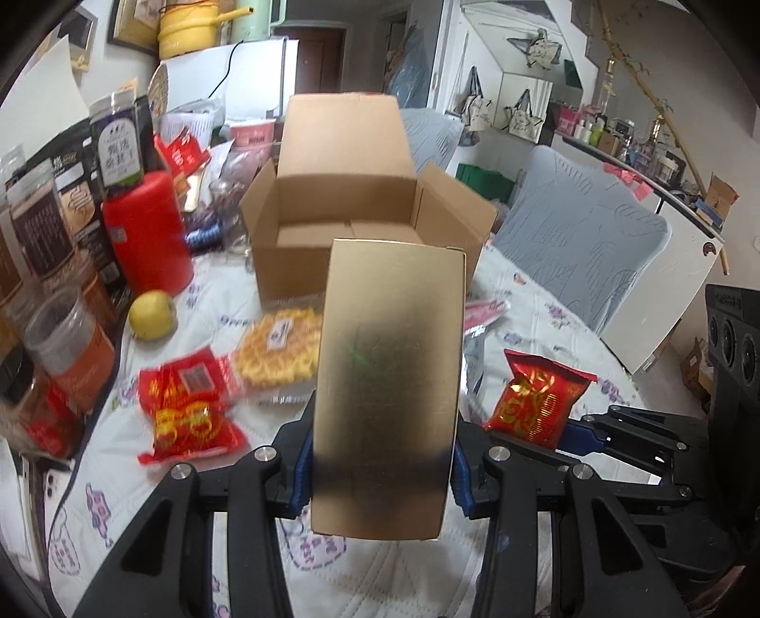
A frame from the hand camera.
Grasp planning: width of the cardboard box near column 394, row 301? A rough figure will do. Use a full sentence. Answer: To grasp the cardboard box near column 394, row 301, the gripper must open about 42 mm.
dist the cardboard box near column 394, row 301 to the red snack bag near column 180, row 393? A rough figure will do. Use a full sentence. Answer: From the cardboard box near column 394, row 301 to the red snack bag near column 180, row 393 it is 211 mm.
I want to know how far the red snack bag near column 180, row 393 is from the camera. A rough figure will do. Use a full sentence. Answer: In this image, the depth of the red snack bag near column 180, row 393 is roughly 195 mm.
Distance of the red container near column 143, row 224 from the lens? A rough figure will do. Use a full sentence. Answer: From the lens, the red container near column 143, row 224 is about 229 mm away.
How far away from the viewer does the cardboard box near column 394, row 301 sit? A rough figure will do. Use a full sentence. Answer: The estimated depth of the cardboard box near column 394, row 301 from the camera is 85 mm.
